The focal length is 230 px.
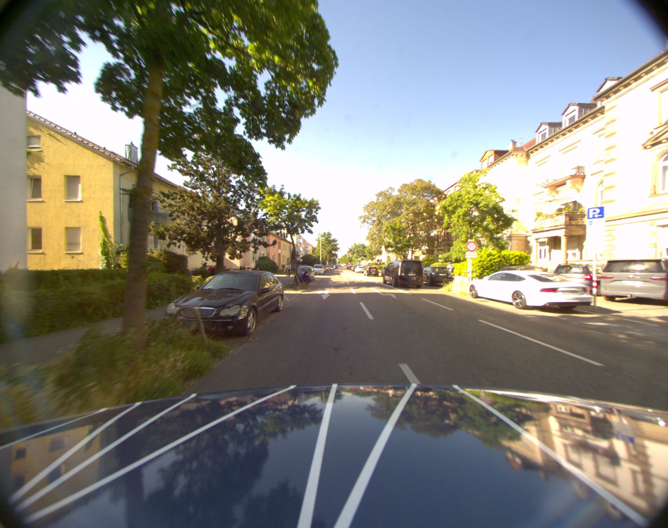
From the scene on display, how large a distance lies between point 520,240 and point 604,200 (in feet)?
27.8

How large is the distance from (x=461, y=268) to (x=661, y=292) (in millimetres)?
13474

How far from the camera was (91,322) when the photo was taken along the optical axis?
19.7ft

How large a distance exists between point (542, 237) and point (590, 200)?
375 cm

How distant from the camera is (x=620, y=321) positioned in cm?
750

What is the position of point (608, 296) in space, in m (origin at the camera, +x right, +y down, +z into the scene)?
(11.51, 1.25, 9.88)

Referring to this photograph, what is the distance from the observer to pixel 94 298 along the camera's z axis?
6.24 meters

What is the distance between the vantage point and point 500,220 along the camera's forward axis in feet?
41.3

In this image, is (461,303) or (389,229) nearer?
(461,303)

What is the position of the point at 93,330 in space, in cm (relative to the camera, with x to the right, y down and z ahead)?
(-598, 157, 579)

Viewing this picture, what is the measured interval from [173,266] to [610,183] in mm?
28871

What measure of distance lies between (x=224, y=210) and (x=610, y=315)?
65.6 ft

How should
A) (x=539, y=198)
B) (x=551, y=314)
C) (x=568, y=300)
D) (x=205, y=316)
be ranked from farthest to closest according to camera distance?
1. (x=539, y=198)
2. (x=551, y=314)
3. (x=568, y=300)
4. (x=205, y=316)

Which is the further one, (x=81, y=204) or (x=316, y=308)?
(x=81, y=204)

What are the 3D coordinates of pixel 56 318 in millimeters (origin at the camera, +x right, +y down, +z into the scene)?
(-6398, 1193, 5382)

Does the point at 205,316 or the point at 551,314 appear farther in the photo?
the point at 551,314

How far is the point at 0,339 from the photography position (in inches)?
172

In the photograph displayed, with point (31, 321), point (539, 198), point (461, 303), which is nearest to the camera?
point (31, 321)

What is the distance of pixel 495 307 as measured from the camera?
10056 millimetres

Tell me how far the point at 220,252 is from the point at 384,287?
464 inches

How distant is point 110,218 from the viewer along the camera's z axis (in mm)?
14239

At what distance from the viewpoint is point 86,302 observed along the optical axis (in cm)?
583

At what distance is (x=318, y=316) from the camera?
25.6ft
